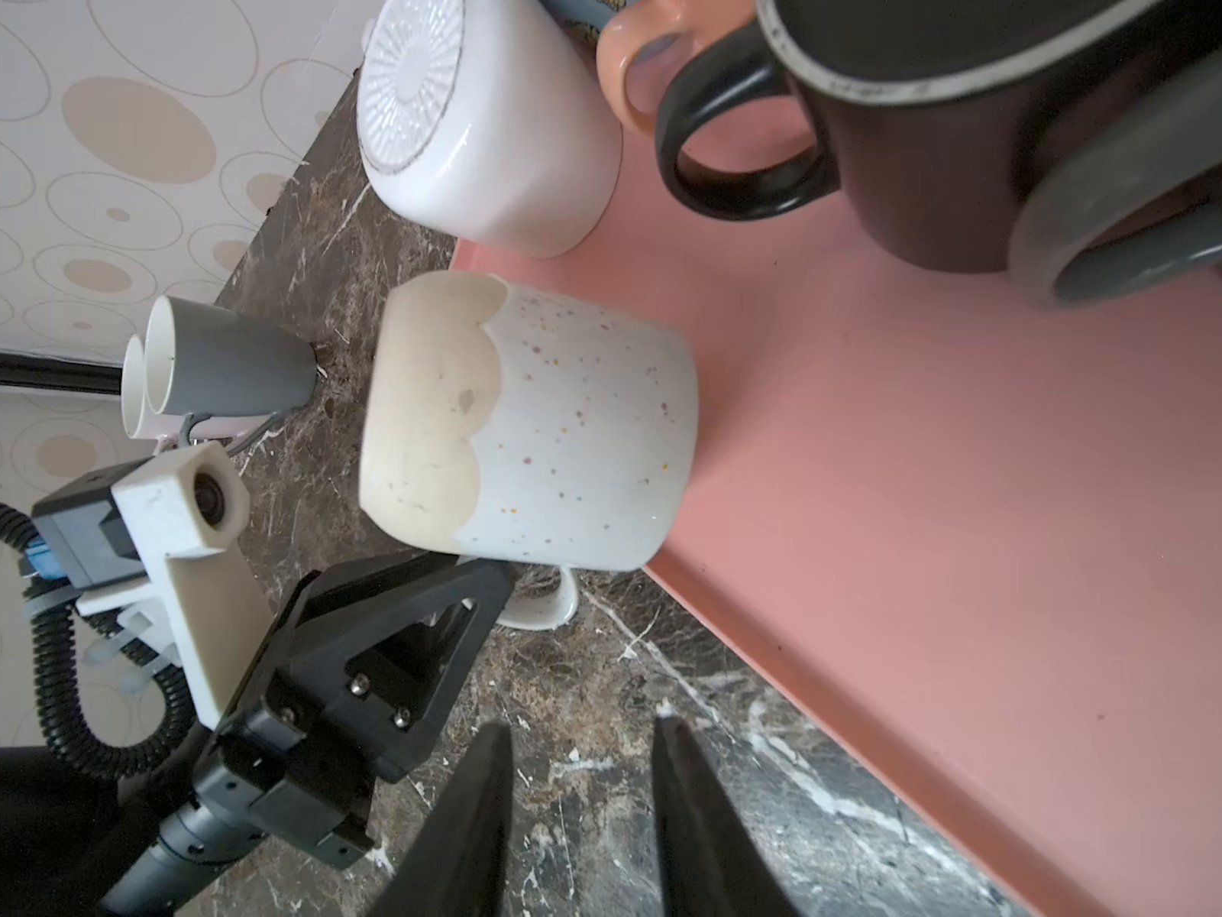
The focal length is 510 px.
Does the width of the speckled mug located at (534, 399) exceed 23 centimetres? No.
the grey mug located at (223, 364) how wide Probably around 7.3 centimetres.
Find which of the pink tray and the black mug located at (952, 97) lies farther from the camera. The pink tray, I'd say.
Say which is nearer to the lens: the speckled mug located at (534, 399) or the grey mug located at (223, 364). The speckled mug is the nearer one.
